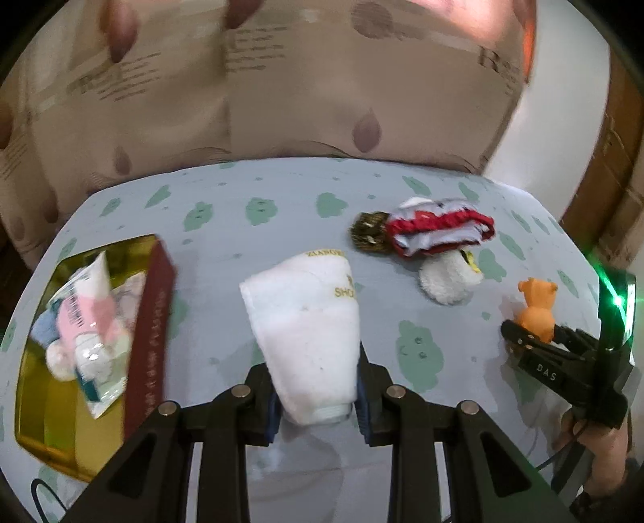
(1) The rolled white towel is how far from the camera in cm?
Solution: about 9.6 centimeters
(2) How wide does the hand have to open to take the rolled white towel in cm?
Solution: about 4.1 centimeters
